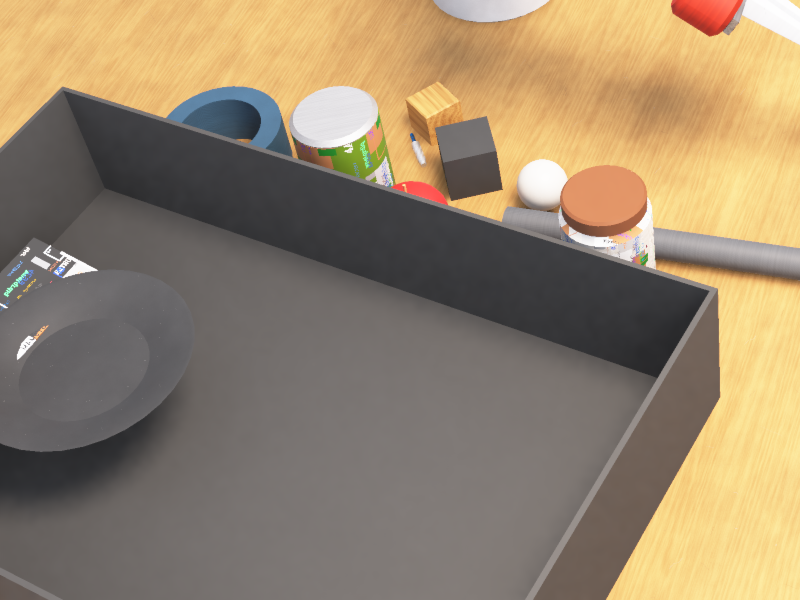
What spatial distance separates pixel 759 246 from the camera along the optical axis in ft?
3.908

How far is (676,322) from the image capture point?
1.090m

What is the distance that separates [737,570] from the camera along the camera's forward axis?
1.036 meters

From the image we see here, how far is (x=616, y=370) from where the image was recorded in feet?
3.813

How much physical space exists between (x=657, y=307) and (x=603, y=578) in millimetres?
198

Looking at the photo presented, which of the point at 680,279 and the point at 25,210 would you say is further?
the point at 25,210

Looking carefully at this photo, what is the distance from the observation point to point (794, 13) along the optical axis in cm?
117.2

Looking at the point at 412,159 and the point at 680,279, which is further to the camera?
the point at 412,159

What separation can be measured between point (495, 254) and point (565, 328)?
80 mm

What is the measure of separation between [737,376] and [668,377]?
15.4 cm

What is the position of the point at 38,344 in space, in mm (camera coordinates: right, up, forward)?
(-281, -35, 1196)

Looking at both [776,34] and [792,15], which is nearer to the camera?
[792,15]

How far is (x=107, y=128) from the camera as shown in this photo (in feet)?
4.330

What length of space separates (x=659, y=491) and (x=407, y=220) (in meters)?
0.282

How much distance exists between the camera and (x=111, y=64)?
1527 mm

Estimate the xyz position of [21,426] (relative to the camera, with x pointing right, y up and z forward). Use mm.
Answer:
(-278, -93, 1130)

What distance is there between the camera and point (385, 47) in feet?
4.832
